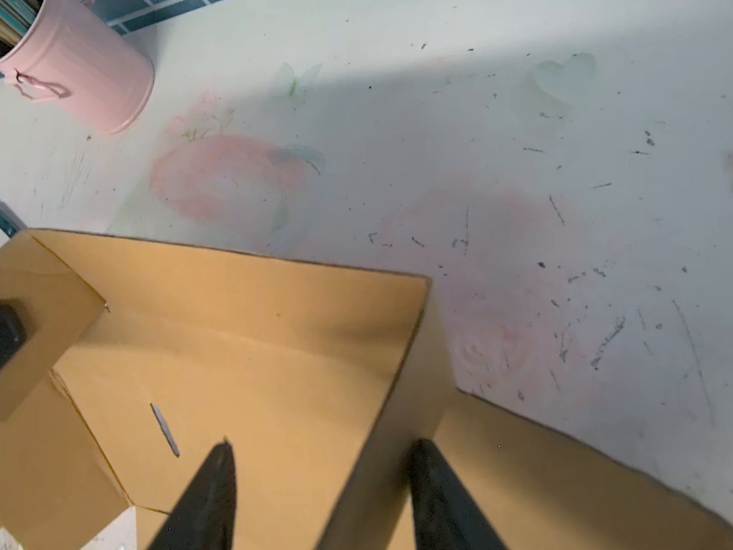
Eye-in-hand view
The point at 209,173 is 0.0 centimetres above the table.
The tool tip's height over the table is 16.6 centimetres.
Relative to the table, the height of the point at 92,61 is 6.5 centimetres.
